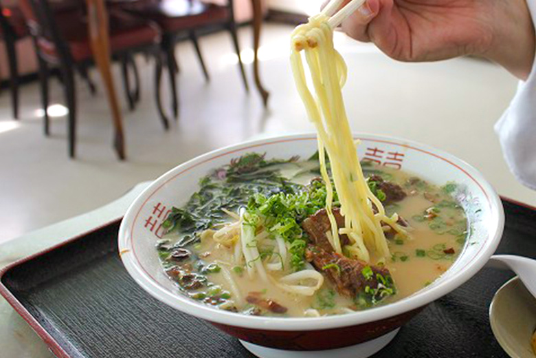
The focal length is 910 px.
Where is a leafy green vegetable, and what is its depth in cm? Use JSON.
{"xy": [228, 194], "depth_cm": 57.7}
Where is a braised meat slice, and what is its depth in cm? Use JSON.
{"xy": [352, 275], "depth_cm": 46.7}
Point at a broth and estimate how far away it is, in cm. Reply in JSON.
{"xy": [259, 295], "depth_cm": 47.7}
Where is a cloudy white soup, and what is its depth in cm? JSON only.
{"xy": [299, 241], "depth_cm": 49.2}
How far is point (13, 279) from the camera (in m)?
0.564
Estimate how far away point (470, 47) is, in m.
0.597
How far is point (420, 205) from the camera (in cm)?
55.0
